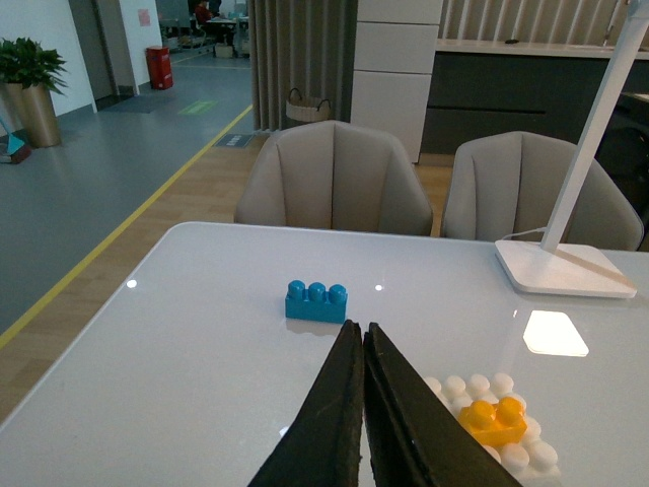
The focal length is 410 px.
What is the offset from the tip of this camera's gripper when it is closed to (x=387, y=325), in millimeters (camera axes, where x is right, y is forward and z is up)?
(95, 549, -101)

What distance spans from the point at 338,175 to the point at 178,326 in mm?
561

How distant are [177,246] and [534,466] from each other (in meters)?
0.716

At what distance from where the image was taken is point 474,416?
0.436 meters

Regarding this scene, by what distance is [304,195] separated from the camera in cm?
103.7

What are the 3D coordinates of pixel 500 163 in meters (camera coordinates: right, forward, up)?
(0.432, 0.983, 0.208)

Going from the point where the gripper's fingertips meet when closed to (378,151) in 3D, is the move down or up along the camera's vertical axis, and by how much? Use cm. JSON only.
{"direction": "up", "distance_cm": 25.9}

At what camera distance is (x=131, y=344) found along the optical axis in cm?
59.9

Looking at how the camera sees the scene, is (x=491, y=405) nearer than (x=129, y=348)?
Yes

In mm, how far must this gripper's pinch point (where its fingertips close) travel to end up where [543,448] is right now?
462

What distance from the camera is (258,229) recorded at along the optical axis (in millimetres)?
918

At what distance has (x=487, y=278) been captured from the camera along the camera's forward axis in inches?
30.44

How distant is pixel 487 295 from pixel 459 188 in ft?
1.073

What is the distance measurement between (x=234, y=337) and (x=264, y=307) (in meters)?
0.079

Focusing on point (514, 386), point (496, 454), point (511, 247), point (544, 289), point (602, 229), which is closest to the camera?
point (496, 454)

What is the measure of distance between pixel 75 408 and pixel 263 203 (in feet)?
1.968

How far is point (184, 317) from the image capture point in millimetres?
653

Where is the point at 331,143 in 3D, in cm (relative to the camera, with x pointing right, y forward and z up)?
(1.9, 100.7, 26.2)

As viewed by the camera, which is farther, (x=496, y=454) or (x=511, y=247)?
(x=511, y=247)

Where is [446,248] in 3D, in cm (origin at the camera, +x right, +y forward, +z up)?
(26.3, 86.3, 0.2)

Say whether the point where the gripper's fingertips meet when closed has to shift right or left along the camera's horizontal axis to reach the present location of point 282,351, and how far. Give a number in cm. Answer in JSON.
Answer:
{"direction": "left", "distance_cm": 6.9}

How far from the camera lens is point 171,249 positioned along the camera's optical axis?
838 millimetres

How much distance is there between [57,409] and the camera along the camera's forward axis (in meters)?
0.499

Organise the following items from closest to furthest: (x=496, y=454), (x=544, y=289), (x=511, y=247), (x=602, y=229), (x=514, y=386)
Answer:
(x=496, y=454) → (x=514, y=386) → (x=544, y=289) → (x=511, y=247) → (x=602, y=229)

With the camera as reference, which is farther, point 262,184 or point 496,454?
point 262,184

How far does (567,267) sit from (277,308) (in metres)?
0.561

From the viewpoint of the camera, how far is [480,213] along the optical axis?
3.239 ft
